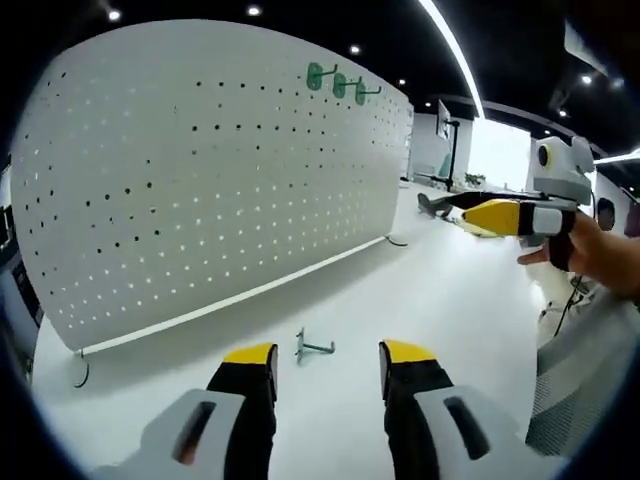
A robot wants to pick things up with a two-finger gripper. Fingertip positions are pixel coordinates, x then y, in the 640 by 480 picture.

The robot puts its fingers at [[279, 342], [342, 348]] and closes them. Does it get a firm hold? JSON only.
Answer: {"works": true}

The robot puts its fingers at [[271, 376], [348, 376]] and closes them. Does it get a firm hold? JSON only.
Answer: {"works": false, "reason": "misses"}

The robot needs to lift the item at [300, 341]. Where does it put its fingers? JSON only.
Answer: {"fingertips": [[281, 352], [335, 344]]}

